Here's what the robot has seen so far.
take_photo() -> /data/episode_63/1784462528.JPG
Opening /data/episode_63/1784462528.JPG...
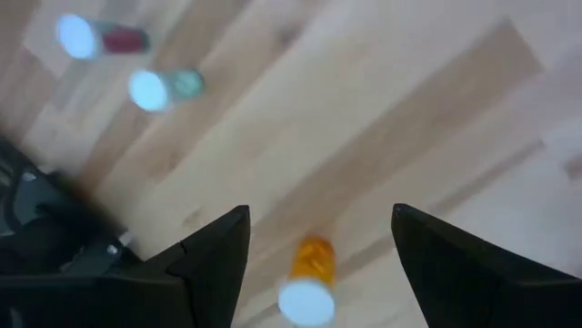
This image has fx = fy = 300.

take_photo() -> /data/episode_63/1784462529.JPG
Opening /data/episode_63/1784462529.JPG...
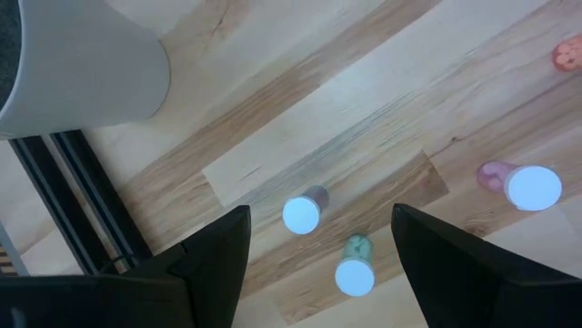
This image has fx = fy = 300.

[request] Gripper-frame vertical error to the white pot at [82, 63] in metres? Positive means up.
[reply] +0.054
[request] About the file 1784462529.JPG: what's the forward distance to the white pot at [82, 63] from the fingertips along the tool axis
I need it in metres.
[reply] 0.108
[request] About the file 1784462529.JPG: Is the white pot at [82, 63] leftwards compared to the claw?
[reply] Yes.
